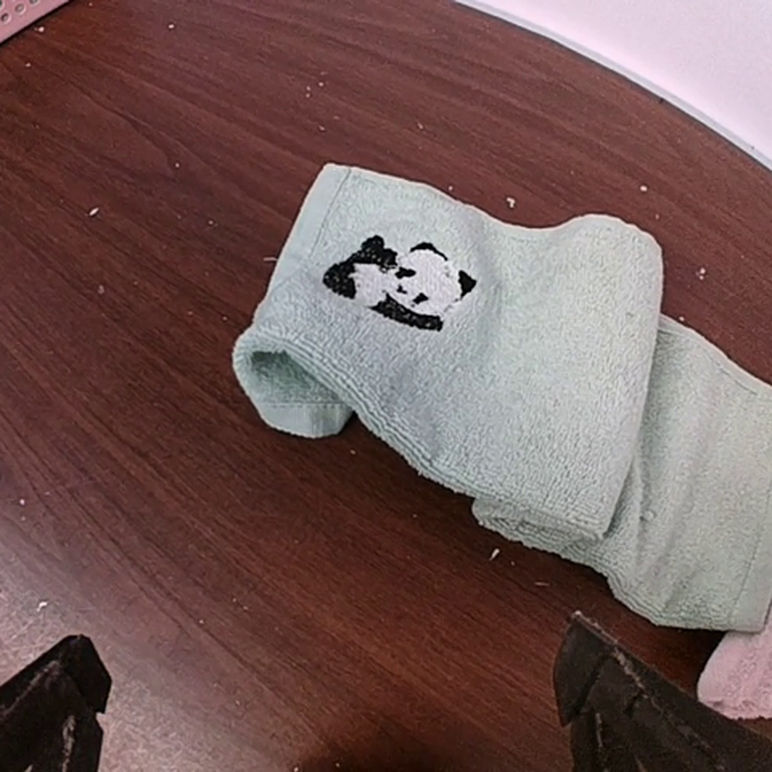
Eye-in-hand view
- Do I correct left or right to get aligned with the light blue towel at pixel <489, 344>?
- The answer is right.
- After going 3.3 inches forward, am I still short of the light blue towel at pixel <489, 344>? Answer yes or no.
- Yes.
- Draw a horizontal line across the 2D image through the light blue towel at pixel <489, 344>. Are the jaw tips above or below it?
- In the 2D image, the jaw tips are below the light blue towel at pixel <489, 344>.
